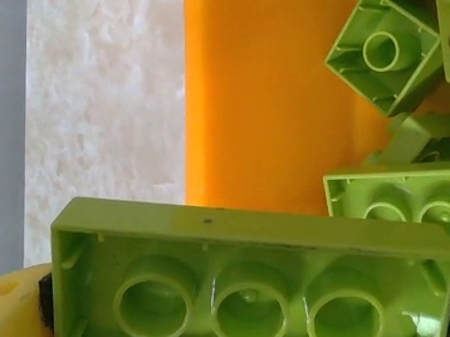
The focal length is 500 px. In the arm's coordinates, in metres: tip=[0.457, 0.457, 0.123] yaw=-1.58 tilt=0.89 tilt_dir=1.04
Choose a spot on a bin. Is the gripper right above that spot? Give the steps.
Bin: pixel (246, 45)
Going straight down, the gripper lands at: (249, 287)
Gap right in the image ≈ -0.046 m
Gap up in the image ≈ 0.049 m
Image right, in the arm's axes = (cos(yaw), sin(yaw)) = (cos(-1.58), sin(-1.58)) = (-0.009, -1.000)
Image up, in the arm's axes = (-sin(yaw), cos(yaw)) = (1.000, -0.009)
Move = gap right · image right + gap up · image up = -0.046 · (-0.009, -1.000) + 0.049 · (1.000, -0.009) = (0.049, 0.046) m
New position = tip + move = (0.457, 0.457) + (0.049, 0.046) = (0.506, 0.503) m
Length of the move = √(0.049² + 0.046²) = 0.067 m
Lined up (within 0.02 m)? 0.067 ≥ 0.02, so no
